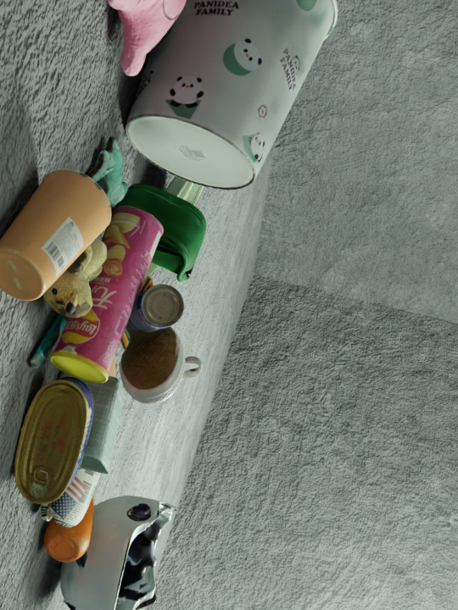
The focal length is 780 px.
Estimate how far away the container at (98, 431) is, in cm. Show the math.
Edge pixels: (109, 378), (105, 474)
Physical span ≈ 12.5 cm
Apparent span = √((109 - 105)² + (474 - 378)²) = 96 px
Distance = focal length × physical span / apparent span = 780 × 12.5 / 96 = 101.6 cm
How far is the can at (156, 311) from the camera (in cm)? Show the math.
Edge pixels: (133, 308), (184, 308)
Physical span ≈ 6.5 cm
Apparent span = 184 - 133 = 51 px
Distance = focal length × physical span / apparent span = 780 × 6.5 / 51 = 99.4 cm
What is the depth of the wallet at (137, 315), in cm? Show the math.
Edge pixels: (150, 276), (124, 348)
Physical span ≈ 12.8 cm
Apparent span = √((150 - 124)² + (348 - 276)²) = 77 px
Distance = focal length × physical span / apparent span = 780 × 12.8 / 77 = 129.7 cm
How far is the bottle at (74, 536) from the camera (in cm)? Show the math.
Edge pixels: (91, 500), (52, 559)
Physical span ≈ 10.6 cm
Apparent span = √((91 - 52)² + (559 - 500)²) = 71 px
Distance = focal length × physical span / apparent span = 780 × 10.6 / 71 = 116.5 cm
